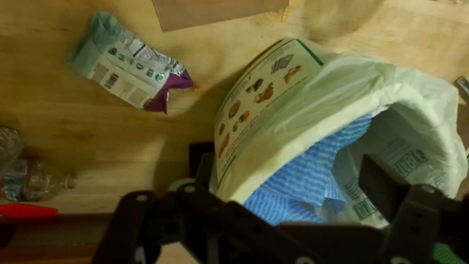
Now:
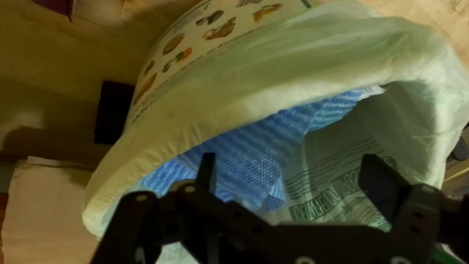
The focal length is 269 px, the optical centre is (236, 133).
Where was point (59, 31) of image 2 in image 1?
[157, 120]
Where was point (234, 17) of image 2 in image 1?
[271, 82]
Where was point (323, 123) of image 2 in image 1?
[352, 138]
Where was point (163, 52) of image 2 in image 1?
[229, 117]
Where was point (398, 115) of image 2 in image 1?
[406, 120]
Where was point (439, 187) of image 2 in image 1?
[465, 162]
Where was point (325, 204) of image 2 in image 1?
hidden
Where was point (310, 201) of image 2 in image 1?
[366, 199]
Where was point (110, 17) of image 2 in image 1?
[187, 102]
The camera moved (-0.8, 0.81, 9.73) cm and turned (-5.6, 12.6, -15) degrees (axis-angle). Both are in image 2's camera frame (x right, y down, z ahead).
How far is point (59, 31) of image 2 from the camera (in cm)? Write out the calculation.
In image 1: (157, 120)
Lens distortion: small
Corrected for the turn = (157, 120) rotated by (5.6, -12.6, 15) degrees = (97, 61)
Disparity in x = 97 - 59 = 38 px
Pixels from centre = 97 - 236 = -139 px
Depth = (focal length * move right - pixels from centre * move ahead) / disparity = (269 * (-0.8) - (-139) * 9.73) / 38 = (-215.2 - (-1352.47)) / 38 = 1137.27 / 38 = 29.9 cm
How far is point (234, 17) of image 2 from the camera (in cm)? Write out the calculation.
In image 1: (271, 82)
Lens distortion: small
Corrected for the turn = (271, 82) rotated by (5.6, -12.6, 15) degrees = (228, 58)
Disparity in y = 58 - 17 = 41 px
Pixels from centre = 58 - 133 = -75 px
Depth = (focal length * move down - pixels from centre * move ahead) / disparity = (269 * 0.81 - (-75) * 9.73) / 41 = (217.89 - (-729.75)) / 41 = 947.64 / 41 = 23.1 cm
